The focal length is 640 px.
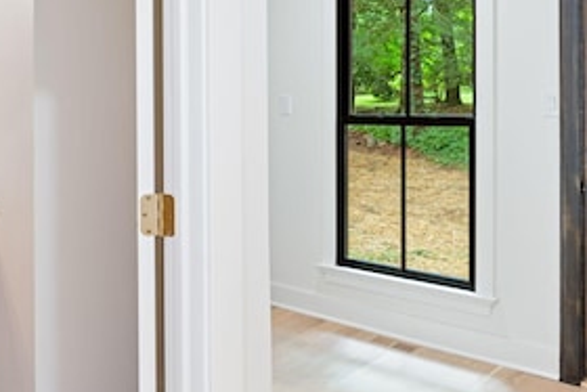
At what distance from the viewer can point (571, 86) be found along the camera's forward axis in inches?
116

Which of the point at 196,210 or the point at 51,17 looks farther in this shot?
the point at 51,17

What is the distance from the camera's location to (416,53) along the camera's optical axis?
141 inches

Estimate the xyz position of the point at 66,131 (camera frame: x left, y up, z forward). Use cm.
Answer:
(80, 23, 221)

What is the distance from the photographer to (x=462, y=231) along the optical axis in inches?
141

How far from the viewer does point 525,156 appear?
3.16 metres

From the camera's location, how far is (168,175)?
4.44 feet

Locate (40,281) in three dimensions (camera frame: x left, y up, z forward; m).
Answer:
(0.86, -0.28, 2.21)

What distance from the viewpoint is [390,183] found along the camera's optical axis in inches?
149

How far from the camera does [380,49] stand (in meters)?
3.71

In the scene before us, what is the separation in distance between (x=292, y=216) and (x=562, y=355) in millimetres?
1732

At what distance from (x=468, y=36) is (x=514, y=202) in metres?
0.89

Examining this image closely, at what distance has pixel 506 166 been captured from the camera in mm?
3236

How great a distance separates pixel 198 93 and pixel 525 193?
2345mm

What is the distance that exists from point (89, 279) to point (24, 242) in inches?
10.8

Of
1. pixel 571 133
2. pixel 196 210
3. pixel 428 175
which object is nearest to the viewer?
pixel 196 210

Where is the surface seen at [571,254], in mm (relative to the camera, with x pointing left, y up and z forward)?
(-1279, -252, 3064)

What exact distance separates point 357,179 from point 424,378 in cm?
122

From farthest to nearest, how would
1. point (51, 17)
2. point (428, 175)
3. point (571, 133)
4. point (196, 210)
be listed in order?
point (428, 175) → point (571, 133) → point (51, 17) → point (196, 210)

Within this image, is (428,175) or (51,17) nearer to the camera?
(51,17)

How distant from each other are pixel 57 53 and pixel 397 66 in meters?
2.09

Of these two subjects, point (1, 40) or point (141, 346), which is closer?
point (141, 346)

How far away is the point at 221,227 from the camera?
133 cm
